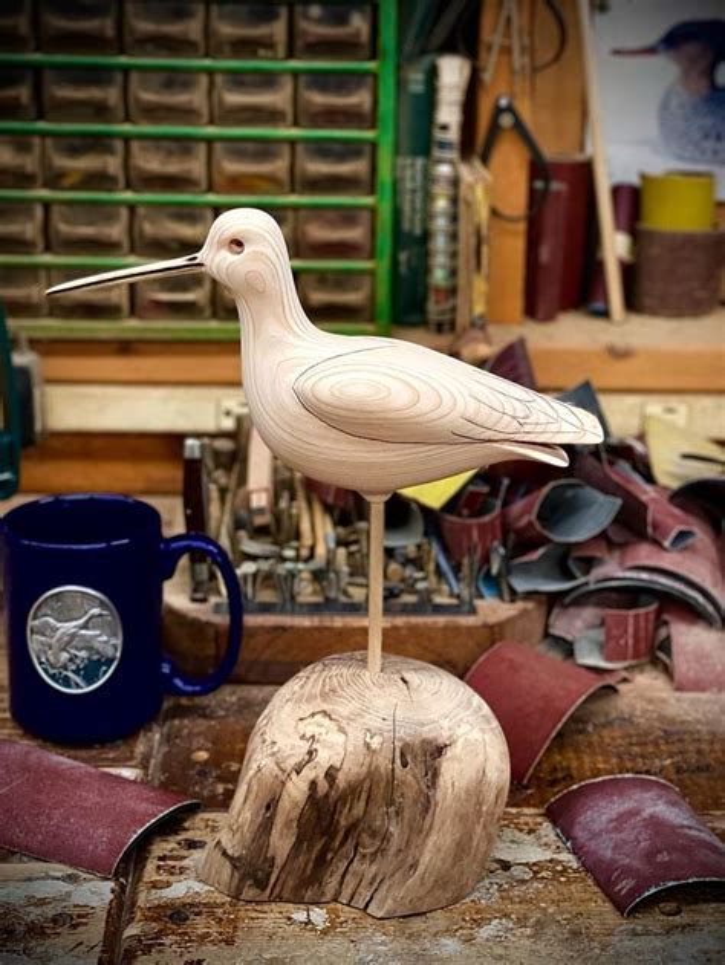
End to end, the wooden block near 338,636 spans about 0.22 m.
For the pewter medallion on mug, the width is 0.05 m.
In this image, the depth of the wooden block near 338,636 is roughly 1.28 m.
